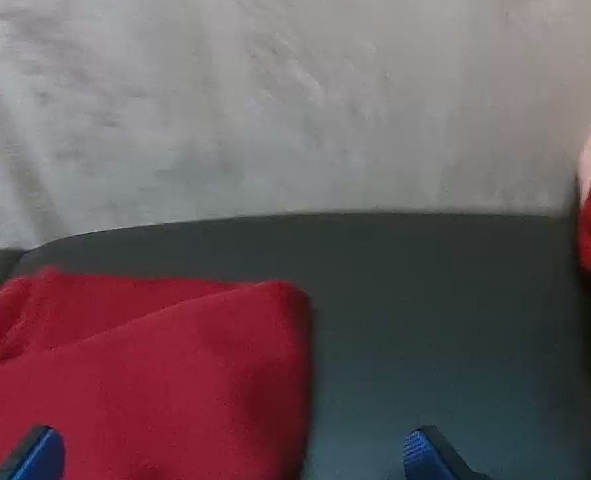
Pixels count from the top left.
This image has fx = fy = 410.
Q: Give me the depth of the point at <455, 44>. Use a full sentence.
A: The point at <455, 44> sits 26.3 cm from the camera.
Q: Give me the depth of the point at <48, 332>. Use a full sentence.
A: The point at <48, 332> sits 22.6 cm from the camera.
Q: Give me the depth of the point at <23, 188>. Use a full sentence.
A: The point at <23, 188> sits 33.3 cm from the camera.
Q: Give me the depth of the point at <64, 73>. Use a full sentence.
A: The point at <64, 73> sits 26.7 cm from the camera.
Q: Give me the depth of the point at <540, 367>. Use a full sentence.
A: The point at <540, 367> sits 19.2 cm from the camera.
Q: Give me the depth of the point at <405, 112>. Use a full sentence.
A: The point at <405, 112> sits 29.8 cm from the camera.
